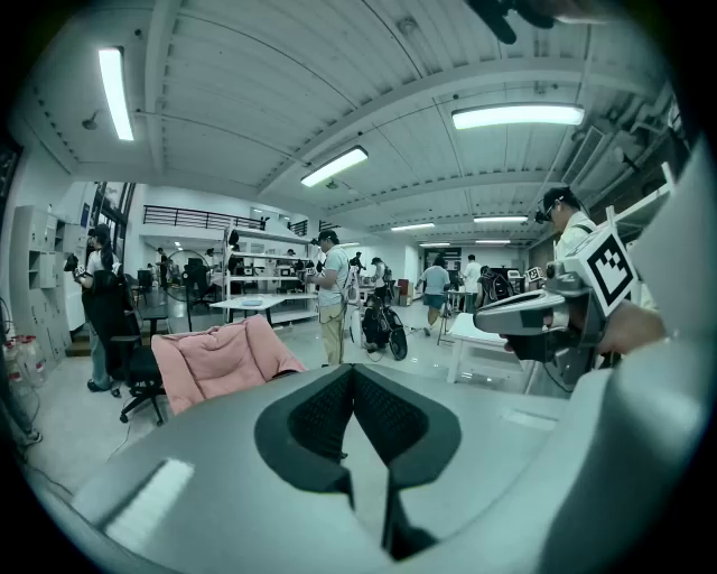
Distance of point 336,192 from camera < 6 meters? yes
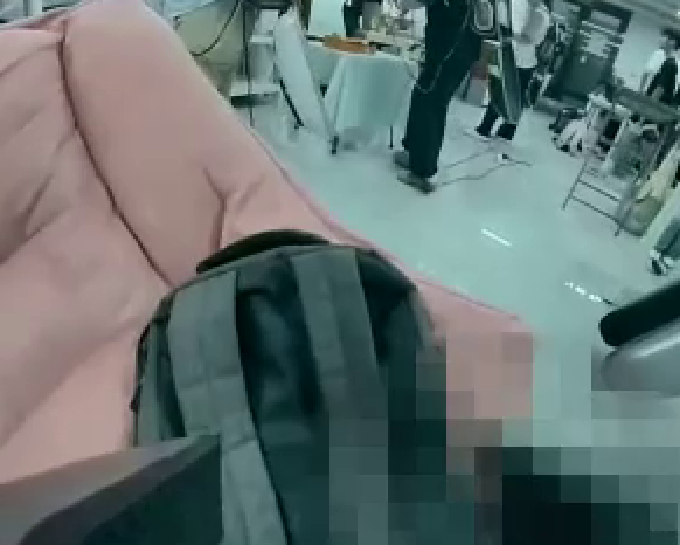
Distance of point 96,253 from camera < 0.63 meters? yes
